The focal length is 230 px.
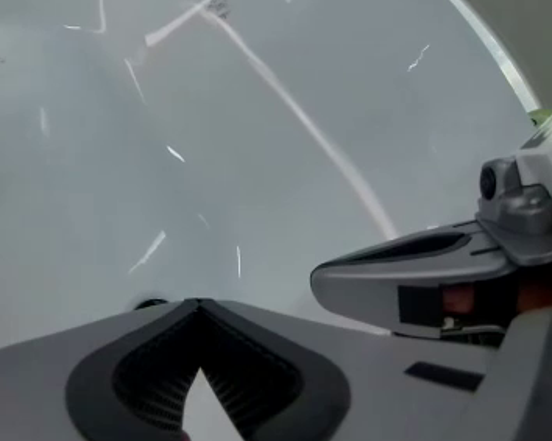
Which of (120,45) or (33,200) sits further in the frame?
(120,45)

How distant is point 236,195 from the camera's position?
346 millimetres

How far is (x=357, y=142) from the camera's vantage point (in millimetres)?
274

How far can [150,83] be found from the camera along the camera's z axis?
0.32 meters

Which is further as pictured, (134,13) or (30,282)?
(134,13)

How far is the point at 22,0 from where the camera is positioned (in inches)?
5.82

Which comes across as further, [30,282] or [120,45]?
[120,45]

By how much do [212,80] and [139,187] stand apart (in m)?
0.19

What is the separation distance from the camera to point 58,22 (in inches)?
8.79

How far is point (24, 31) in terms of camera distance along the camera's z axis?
0.582 ft

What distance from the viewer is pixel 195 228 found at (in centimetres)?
33.0

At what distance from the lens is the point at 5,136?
15.7 centimetres

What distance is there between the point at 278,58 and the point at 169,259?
0.30 metres

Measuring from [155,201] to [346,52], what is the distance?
307 millimetres

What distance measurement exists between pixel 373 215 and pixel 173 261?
25.6 centimetres

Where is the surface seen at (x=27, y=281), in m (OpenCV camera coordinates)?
(-0.251, 0.078, 0.157)

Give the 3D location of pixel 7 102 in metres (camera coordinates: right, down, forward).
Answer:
(-0.365, -0.163, 0.160)
